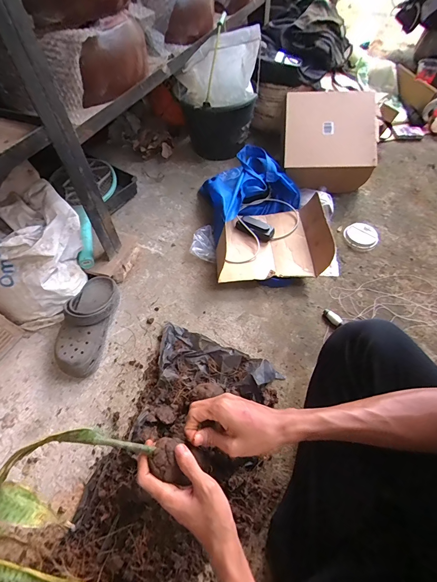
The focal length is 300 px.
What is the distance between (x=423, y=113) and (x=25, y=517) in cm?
162.1

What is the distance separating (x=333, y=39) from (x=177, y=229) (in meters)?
0.946

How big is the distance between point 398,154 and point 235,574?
1.232m

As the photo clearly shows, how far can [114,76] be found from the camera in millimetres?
648

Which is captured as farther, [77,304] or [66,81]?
[77,304]

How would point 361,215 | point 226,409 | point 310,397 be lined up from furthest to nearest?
point 361,215 > point 310,397 > point 226,409

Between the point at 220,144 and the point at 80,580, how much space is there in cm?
111.0

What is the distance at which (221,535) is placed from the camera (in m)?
0.332

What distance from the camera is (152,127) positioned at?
123.1 centimetres

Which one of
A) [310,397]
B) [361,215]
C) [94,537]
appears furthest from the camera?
[361,215]

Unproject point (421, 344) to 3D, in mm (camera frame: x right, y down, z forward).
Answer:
(461, 122, 688)

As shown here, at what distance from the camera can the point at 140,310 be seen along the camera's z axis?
2.448 feet

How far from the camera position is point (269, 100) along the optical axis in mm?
1083

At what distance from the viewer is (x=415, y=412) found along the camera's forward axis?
36.2cm

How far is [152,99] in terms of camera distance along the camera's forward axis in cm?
118.3

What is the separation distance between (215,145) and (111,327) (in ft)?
2.306

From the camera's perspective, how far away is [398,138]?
107.5 centimetres

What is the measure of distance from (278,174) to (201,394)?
0.662 metres

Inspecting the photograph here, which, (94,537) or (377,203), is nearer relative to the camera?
(94,537)

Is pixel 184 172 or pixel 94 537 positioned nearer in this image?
pixel 94 537

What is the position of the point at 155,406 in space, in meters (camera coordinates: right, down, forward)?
(-0.128, 0.234, 0.615)

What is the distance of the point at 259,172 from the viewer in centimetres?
89.8

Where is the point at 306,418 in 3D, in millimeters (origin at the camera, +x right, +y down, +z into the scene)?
(108, 156, 373)
